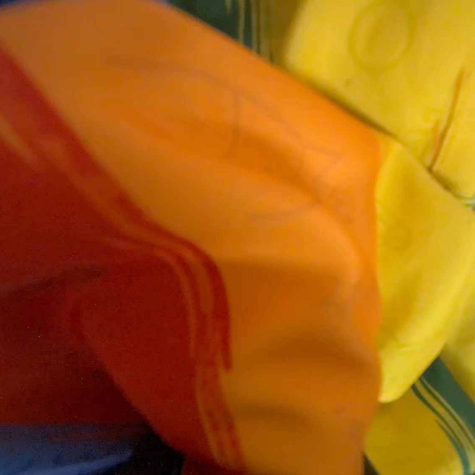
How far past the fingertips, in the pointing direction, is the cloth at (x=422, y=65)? Approx. 0.035m
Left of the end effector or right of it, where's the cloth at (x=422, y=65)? Right
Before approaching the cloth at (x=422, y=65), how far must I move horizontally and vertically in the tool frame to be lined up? 0.053m to the right, 0.096m up
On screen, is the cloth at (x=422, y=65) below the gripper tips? No
